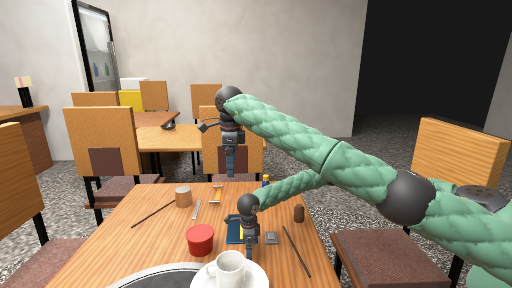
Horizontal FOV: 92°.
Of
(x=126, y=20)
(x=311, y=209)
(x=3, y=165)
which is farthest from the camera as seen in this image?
(x=126, y=20)

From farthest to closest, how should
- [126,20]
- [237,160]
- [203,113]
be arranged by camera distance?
[126,20]
[237,160]
[203,113]

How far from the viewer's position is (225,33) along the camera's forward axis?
4.58 metres

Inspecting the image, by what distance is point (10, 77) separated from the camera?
357.3 cm

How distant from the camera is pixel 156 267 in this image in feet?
3.05

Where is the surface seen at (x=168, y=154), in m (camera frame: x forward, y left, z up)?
(4.059, 1.421, -0.170)

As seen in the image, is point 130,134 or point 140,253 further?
point 130,134

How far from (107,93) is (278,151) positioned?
2.78 m

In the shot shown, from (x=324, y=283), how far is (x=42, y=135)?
14.361 feet

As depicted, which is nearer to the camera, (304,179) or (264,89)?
(304,179)

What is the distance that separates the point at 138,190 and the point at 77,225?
4.760 feet

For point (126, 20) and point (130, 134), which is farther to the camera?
point (126, 20)

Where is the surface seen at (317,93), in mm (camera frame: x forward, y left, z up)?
(4997, -1229, 1009)

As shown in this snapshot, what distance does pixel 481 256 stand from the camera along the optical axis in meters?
0.44

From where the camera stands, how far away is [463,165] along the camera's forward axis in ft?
3.60

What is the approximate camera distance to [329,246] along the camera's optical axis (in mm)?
2150

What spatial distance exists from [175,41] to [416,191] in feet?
16.05

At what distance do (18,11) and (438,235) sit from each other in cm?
491.8

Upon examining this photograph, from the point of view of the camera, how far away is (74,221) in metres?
2.49

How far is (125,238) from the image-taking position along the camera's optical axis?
1.11m

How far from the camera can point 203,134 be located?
1.76 m

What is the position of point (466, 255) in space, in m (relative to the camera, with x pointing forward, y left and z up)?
(0.464, -0.391, -0.207)

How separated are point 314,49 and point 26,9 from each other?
14.416 feet
